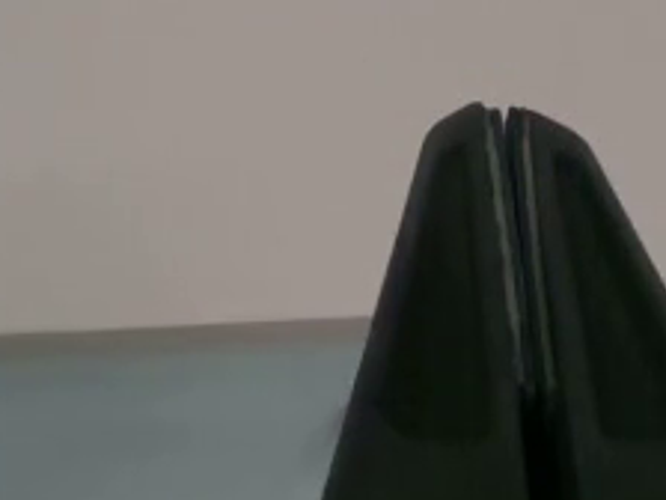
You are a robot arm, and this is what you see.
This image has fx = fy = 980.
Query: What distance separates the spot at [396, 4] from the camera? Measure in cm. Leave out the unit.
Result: 46.6
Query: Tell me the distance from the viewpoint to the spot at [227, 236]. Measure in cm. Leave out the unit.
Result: 39.5
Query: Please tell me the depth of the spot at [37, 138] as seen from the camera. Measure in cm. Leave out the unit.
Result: 43.1
